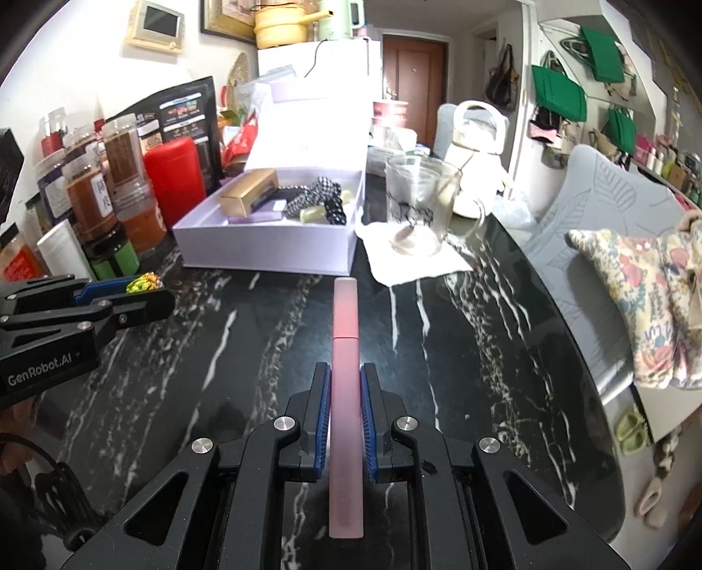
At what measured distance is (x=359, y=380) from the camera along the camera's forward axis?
0.116 m

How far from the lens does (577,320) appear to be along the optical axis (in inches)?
13.11

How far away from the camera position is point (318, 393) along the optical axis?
0.314ft

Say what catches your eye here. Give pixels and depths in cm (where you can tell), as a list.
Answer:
- long pink tube (345, 333): 13.0 cm
- white napkin (417, 263): 30.6 cm
- glass mug (417, 211)
- floral cushion (636, 290)

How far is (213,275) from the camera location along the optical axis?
0.301 metres

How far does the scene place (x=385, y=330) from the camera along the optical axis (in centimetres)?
23.7

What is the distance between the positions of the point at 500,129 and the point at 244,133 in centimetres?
49.5

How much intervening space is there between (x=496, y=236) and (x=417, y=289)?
0.681 ft

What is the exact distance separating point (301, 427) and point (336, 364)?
0.043 metres

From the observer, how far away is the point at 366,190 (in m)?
0.490

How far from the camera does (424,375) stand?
0.660ft

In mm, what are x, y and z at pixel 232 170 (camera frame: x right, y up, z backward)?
(-232, 266, -478)

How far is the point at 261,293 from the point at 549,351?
1.000 ft

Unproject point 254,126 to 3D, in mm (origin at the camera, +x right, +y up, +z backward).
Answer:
(-197, 374, -475)

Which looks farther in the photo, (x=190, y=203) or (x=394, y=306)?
(x=190, y=203)

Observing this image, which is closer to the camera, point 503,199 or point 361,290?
point 361,290

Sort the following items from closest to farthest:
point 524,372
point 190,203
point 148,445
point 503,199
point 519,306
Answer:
1. point 148,445
2. point 524,372
3. point 519,306
4. point 190,203
5. point 503,199

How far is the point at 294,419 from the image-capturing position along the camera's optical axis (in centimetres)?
8.1
